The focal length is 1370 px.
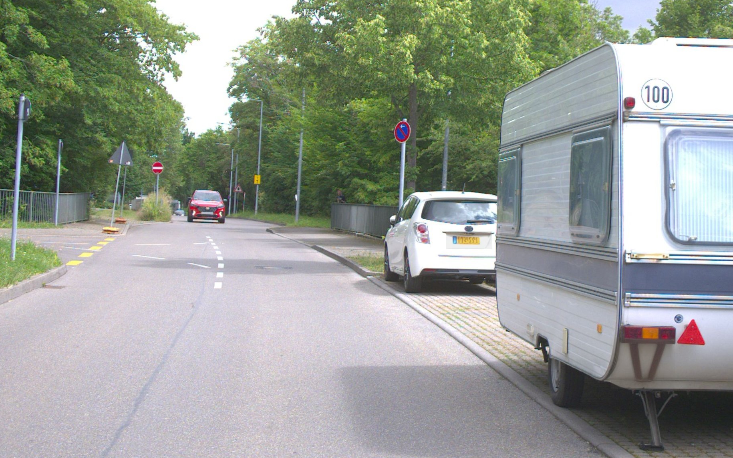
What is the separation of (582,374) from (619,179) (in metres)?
1.89

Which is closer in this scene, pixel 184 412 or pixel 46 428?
pixel 46 428

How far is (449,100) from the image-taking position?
2813 centimetres

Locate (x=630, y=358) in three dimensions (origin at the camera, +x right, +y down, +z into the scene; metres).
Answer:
(1.52, 0.74, 7.91)

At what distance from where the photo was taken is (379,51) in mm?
26917

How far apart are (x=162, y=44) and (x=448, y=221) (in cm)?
3203

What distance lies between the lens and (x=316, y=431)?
9206 millimetres

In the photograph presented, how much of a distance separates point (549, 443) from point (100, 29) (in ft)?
138

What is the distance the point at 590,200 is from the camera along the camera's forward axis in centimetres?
903

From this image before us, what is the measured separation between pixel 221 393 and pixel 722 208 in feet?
15.2

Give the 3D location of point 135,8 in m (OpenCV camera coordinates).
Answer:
(-8.00, -7.60, 47.51)

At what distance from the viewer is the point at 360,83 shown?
29438mm

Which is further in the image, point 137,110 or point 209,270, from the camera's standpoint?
point 137,110

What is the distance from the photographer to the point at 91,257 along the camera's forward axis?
99.9ft

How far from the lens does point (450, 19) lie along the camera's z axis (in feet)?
86.3

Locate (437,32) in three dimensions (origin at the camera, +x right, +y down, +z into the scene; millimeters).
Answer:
(1372, -3762, 26413)

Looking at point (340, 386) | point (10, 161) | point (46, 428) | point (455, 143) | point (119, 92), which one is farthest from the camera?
point (119, 92)

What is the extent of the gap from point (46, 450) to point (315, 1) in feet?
66.9

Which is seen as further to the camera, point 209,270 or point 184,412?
point 209,270

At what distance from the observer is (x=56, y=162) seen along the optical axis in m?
49.2

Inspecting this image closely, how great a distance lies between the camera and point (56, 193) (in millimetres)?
44893

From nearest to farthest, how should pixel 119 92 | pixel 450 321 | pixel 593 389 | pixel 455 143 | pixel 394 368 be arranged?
pixel 593 389 → pixel 394 368 → pixel 450 321 → pixel 455 143 → pixel 119 92

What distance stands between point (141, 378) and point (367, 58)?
16.0 metres
